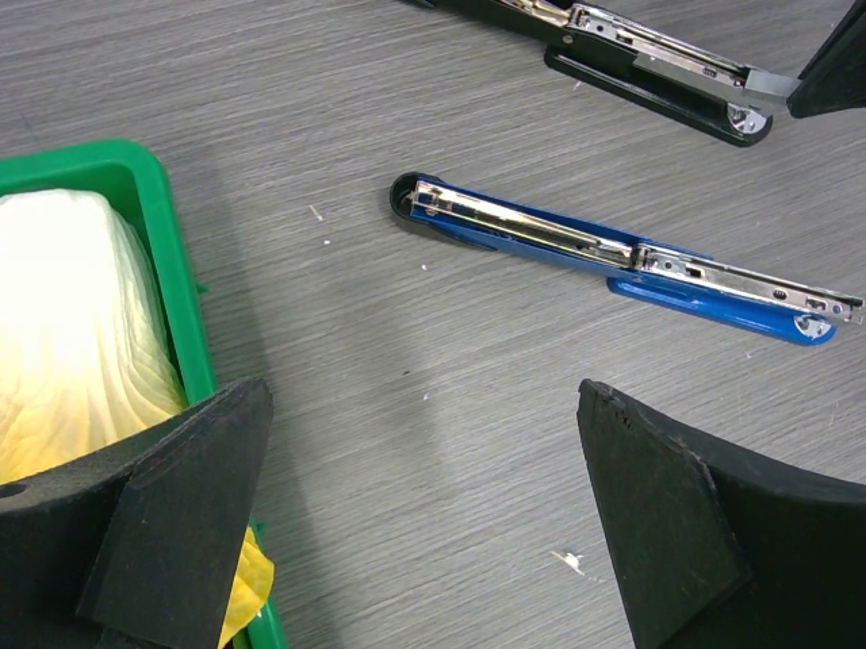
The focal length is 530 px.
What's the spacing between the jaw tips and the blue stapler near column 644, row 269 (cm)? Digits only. 19.3
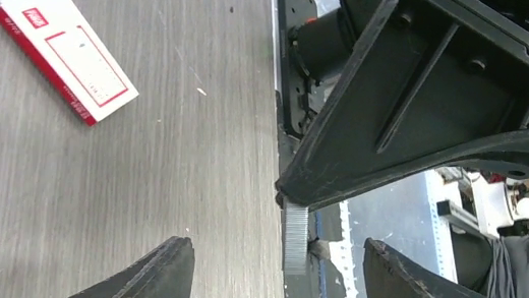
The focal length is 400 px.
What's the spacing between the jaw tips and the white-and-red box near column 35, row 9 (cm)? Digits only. 18.0
